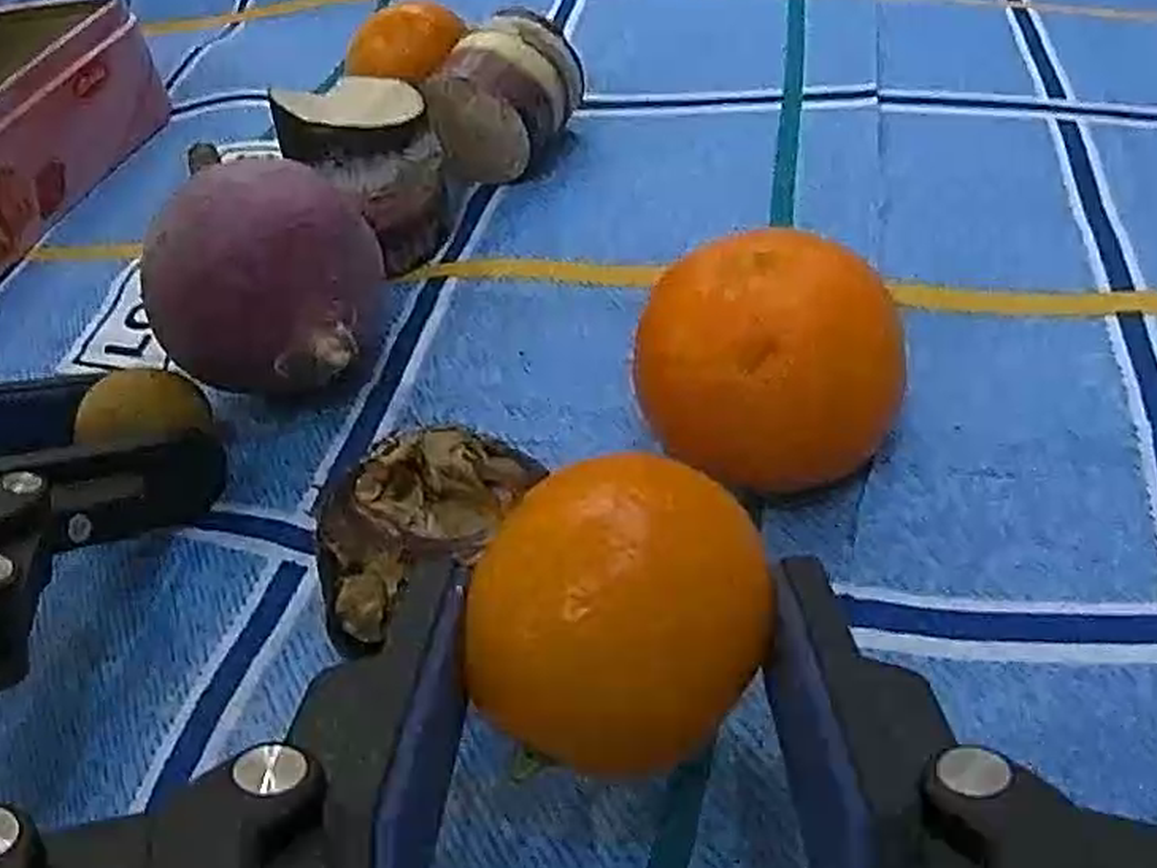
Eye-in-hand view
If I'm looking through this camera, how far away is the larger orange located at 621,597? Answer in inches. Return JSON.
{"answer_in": 4}
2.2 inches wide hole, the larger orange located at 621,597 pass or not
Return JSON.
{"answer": true}
